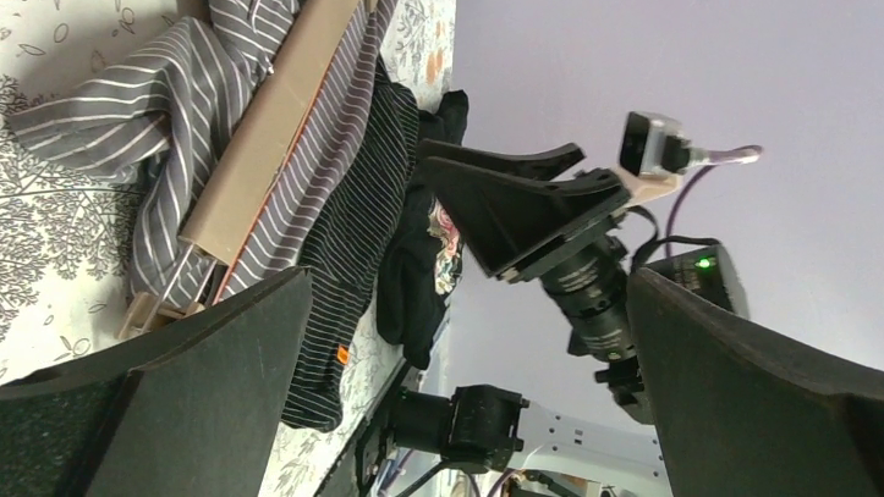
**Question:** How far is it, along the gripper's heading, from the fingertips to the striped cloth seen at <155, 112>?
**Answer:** Close to 74 mm.

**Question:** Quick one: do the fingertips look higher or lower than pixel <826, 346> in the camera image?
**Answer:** The fingertips are higher in the camera image.

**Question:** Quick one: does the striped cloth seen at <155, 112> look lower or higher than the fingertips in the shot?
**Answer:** The striped cloth seen at <155, 112> is higher in the shot.

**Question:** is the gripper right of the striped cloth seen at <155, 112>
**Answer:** yes

